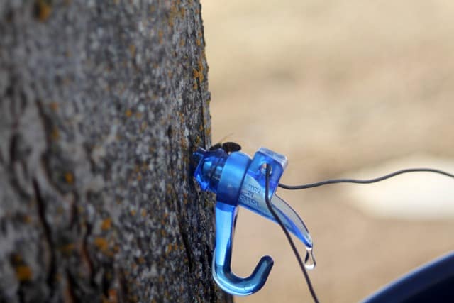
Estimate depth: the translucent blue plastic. About 0.365 m
